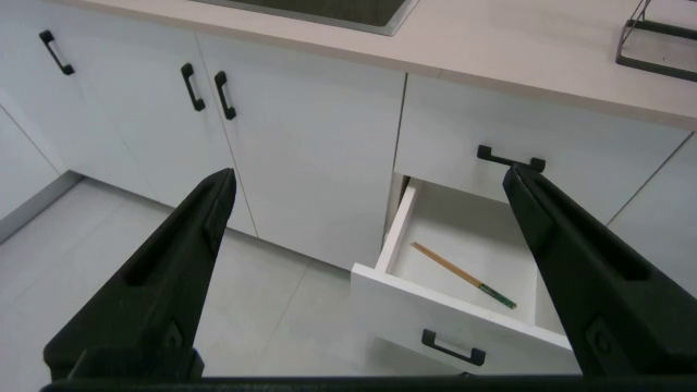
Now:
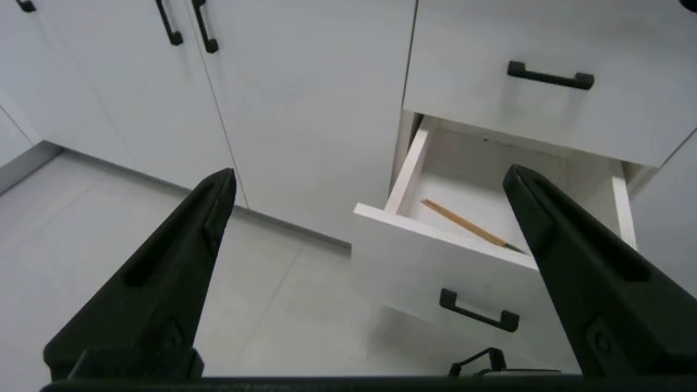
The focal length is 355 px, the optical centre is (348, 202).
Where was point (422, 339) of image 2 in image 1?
[412, 356]
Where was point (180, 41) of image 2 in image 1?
[202, 107]
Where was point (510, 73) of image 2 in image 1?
[479, 156]
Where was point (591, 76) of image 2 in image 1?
[543, 162]
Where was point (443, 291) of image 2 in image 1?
[425, 331]
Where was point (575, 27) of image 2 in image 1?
[529, 126]
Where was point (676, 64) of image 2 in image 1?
[607, 158]
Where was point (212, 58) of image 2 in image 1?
[231, 123]
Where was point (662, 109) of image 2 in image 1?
[601, 188]
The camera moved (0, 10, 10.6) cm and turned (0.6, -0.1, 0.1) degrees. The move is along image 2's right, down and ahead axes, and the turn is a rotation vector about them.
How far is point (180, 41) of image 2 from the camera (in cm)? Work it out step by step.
Same point in image 1: (202, 107)
Lens distortion: small
With the camera's turn undone = (202, 107) rotated by (-0.6, 0.1, -0.1) degrees = (203, 111)
Disparity in y = 111 - 41 = 70 px
Pixels from centre = 111 - 202 = -91 px
Depth = (focal length · move down - pixels from centre · move ahead) / disparity = (355 · 10 - (-91) · 10.6) / 70 = (3550 - (-964.6)) / 70 = 4514.6 / 70 = 64.5 cm
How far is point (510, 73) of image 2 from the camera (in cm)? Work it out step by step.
Same point in image 1: (479, 156)
Lens distortion: small
With the camera's turn undone = (479, 156) rotated by (-0.6, 0.1, -0.1) degrees = (479, 160)
Disparity in y = 160 - 73 = 87 px
Pixels from centre = 160 - 202 = -42 px
Depth = (focal length · move down - pixels from centre · move ahead) / disparity = (355 · 10 - (-42) · 10.6) / 87 = (3550 - (-445.2)) / 87 = 3995.2 / 87 = 45.9 cm
